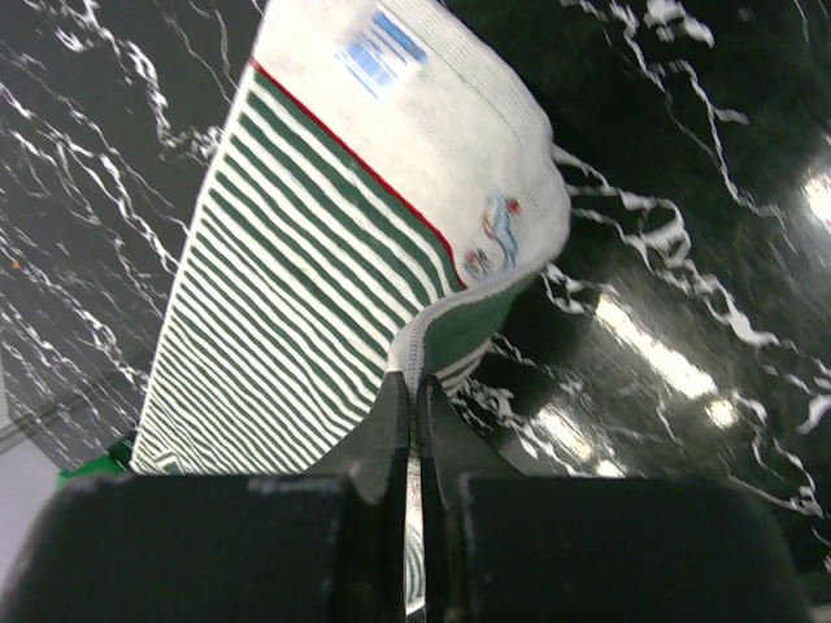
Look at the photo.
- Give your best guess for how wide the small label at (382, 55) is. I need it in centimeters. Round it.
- 3 centimeters
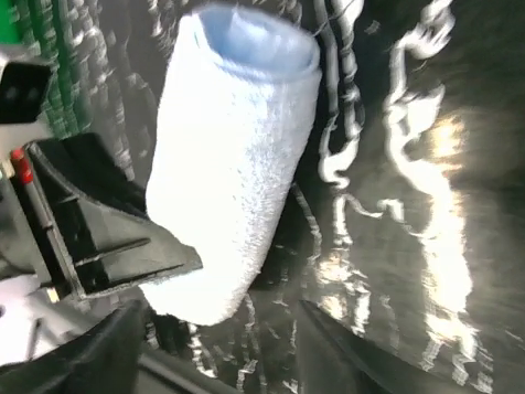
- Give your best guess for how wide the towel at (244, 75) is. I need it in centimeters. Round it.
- 7 centimeters
